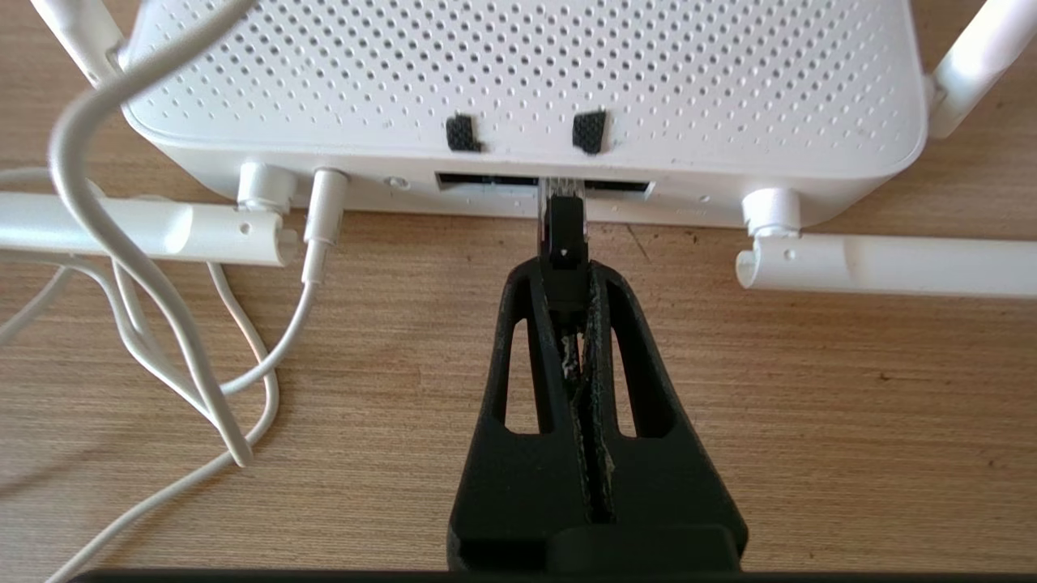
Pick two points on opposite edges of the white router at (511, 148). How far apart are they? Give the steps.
Real size: about 20.8 cm
Edges: (158, 148), (923, 148)
Size in the image = 923 - 158 = 765 px
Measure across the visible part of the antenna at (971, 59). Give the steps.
Real size: about 1.5 cm
Edges: (953, 45), (997, 79)
Size in the image = sqrt((997 - 953)^2 + (79 - 45)^2) = 56 px
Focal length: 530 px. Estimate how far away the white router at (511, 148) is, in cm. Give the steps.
Depth = focal length * real size / size in the image = 530 * 20.8 / 765 = 14.4 cm
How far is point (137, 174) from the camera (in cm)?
17.8
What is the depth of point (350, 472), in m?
0.15
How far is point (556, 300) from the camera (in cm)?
12.2
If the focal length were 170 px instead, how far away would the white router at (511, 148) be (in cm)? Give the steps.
Depth = focal length * real size / size in the image = 170 * 20.8 / 765 = 4.6 cm
